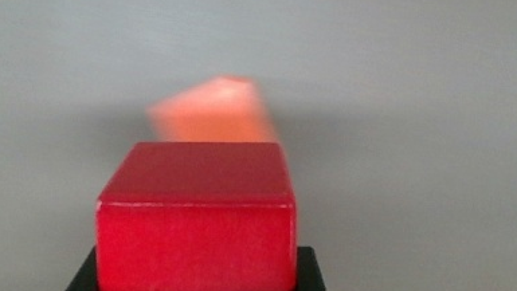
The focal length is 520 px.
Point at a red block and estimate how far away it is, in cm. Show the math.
Location: (196, 217)
Endpoints: (97, 258), (294, 258)
Apparent size = 294 - 97 = 197 px
Physical size ≈ 5.0 cm
Depth = focal length × physical size / apparent size = 520 × 5.0 / 197 = 13.2 cm
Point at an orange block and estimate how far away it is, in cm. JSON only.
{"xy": [223, 110], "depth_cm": 28.5}
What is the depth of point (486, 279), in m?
0.342
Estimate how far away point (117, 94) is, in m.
0.326
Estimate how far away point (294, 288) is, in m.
0.133
